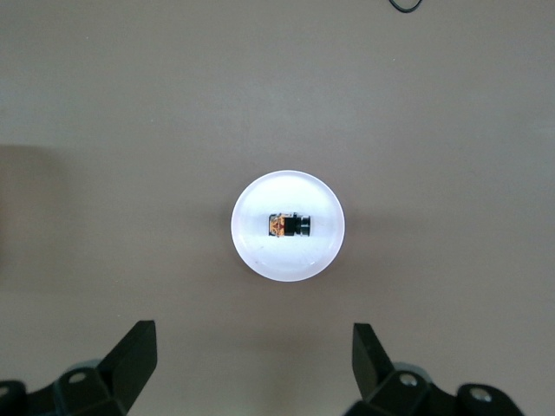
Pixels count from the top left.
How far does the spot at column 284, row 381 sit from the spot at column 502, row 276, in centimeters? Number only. 42.3
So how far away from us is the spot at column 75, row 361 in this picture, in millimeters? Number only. 611
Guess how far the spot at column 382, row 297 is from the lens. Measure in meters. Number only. 0.578
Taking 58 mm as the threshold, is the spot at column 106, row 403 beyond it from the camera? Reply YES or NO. YES
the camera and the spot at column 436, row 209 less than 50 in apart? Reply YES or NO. YES
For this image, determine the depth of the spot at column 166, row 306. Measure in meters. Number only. 0.591
